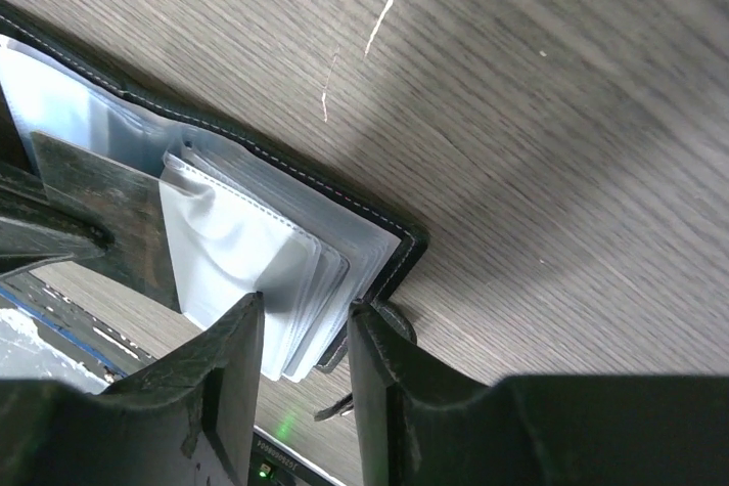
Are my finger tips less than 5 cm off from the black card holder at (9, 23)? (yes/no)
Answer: No.
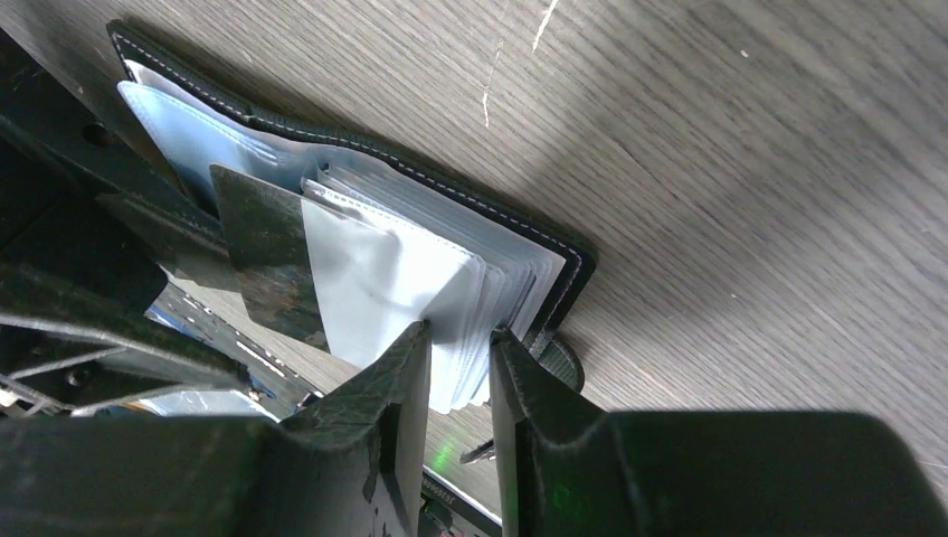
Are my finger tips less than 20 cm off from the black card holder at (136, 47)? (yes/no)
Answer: Yes.
